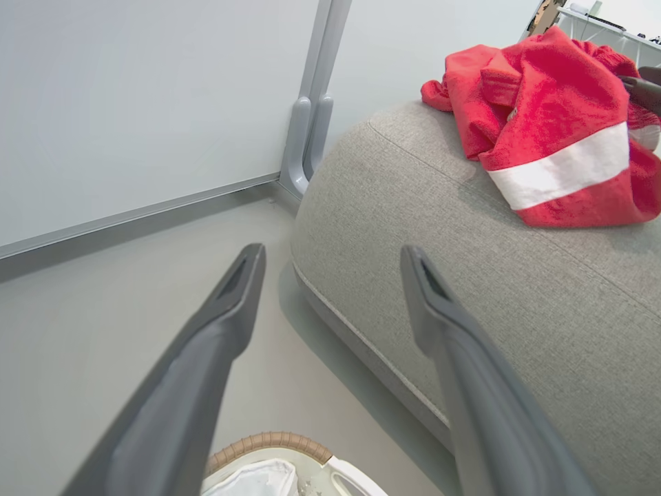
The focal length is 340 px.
Point (409, 56) vs point (425, 410), which is nearer the lens?

It's point (425, 410).

What is the distance between the camera and point (371, 52)?

Approximately 26.3 inches.

i need the depth for point (19, 456)

I'd estimate 12.6 inches.

From where this photo was taken, how far away is point (246, 278)?

It's roughly 3.4 inches from the lens.

What's the camera depth reading for point (467, 129)?

Estimated at 12.0 inches.

How far is point (22, 376) from me, looking through this camera?

Estimated at 14.5 inches.

